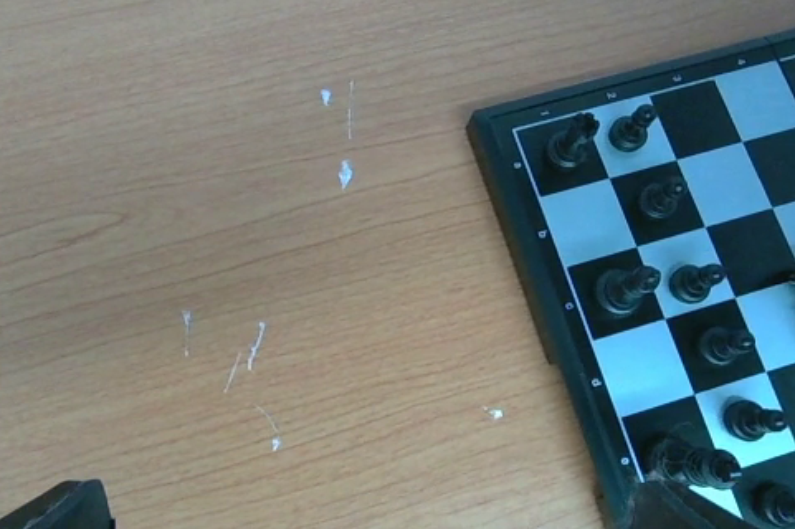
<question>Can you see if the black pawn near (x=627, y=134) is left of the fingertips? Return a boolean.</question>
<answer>False</answer>
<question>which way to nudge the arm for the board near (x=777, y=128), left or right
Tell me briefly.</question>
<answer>The board near (x=777, y=128) lies to the gripper's right.</answer>
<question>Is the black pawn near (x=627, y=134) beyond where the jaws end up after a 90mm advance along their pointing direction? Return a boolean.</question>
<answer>True</answer>
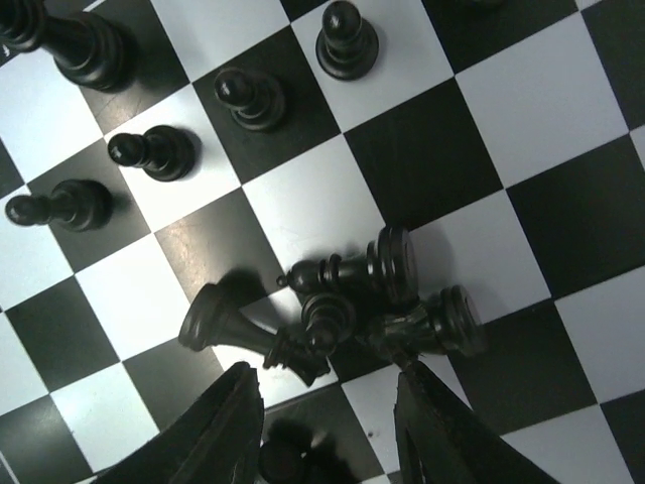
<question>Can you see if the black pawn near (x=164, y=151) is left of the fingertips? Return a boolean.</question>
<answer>True</answer>
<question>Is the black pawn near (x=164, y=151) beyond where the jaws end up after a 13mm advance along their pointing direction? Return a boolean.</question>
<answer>True</answer>
